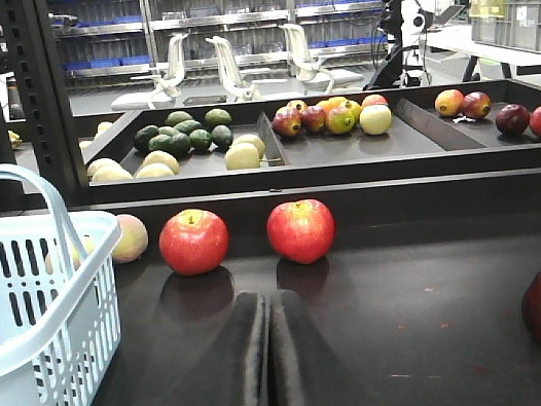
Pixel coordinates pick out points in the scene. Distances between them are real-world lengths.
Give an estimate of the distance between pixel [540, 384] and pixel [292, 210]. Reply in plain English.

14.3 inches or so.

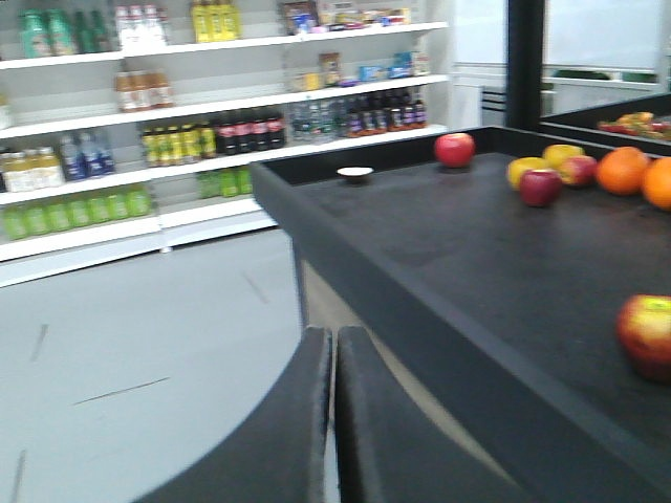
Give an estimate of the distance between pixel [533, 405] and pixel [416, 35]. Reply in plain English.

130.8 inches or so.

